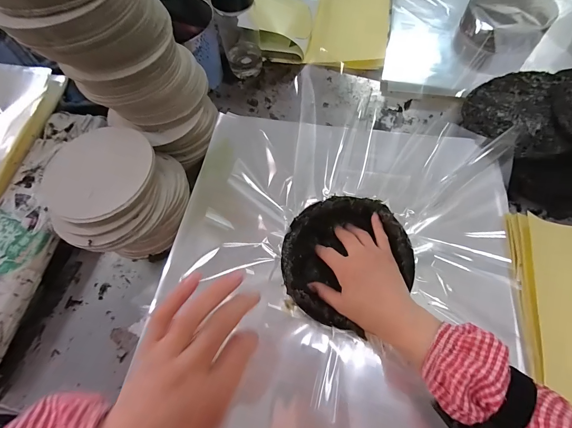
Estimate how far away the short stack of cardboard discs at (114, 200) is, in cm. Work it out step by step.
Edge pixels: (39, 193), (189, 193)
Actual size ≈ 22.6 cm
Size in pixels = 189 - 39 = 150 px
Focal length ≈ 300 px
Depth = focal length × actual size / size in pixels = 300 × 22.6 / 150 = 45.2 cm
